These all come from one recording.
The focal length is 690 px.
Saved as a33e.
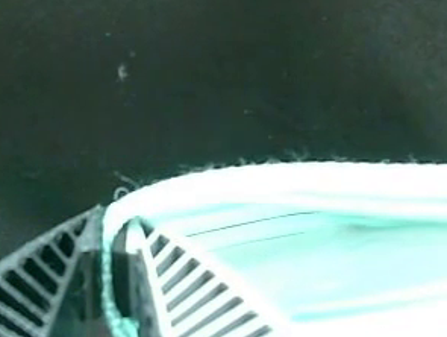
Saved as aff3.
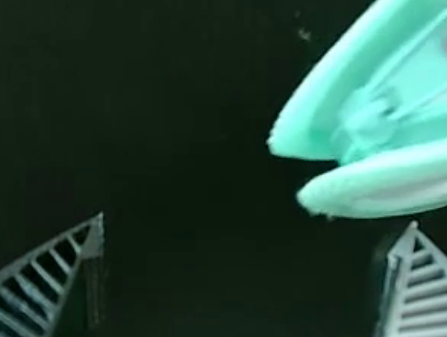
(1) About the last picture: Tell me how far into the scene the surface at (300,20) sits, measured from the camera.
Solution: roughly 32.3 cm
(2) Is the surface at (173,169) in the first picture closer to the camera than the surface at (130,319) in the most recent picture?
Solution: yes
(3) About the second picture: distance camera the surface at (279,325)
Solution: roughly 33.9 cm
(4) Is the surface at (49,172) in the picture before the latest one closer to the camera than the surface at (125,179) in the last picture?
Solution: yes
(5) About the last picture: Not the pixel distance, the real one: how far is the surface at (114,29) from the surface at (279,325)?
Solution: roughly 17.4 cm
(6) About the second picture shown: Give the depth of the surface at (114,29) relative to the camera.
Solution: roughly 36.7 cm
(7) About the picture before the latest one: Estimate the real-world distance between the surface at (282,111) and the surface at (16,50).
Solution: roughly 12.9 cm
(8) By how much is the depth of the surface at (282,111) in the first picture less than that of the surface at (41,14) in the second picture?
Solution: 5.8 cm
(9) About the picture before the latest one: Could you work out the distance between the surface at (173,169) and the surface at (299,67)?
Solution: roughly 7.9 cm
